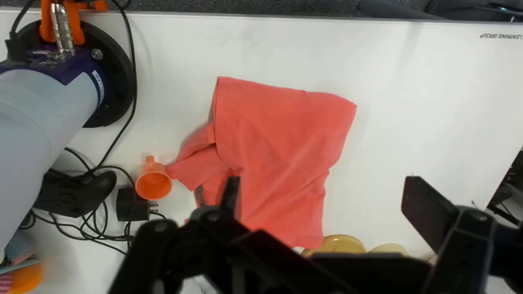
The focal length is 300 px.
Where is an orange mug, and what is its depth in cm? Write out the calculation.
Pixel: (153, 185)
Edge pixels: (148, 199), (162, 163)
Size in pixels = √((162 - 148)² + (199 - 163)²) = 39 px
Real size ≈ 6.5 cm
Distance = focal length · real size / size in pixels = 300 · 6.5 / 39 = 50.0 cm
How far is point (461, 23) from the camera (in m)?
0.469
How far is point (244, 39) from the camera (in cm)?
44.1
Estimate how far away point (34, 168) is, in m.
0.254
